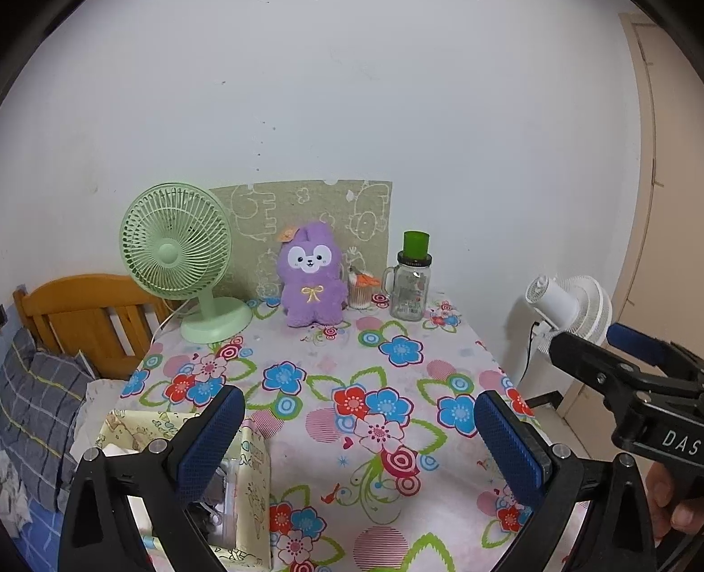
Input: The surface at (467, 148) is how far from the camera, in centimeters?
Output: around 58.2cm
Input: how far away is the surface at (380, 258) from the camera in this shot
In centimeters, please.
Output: around 68.4cm
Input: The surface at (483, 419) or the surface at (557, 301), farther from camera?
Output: the surface at (557, 301)
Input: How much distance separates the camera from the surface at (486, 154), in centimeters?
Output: around 59.1cm
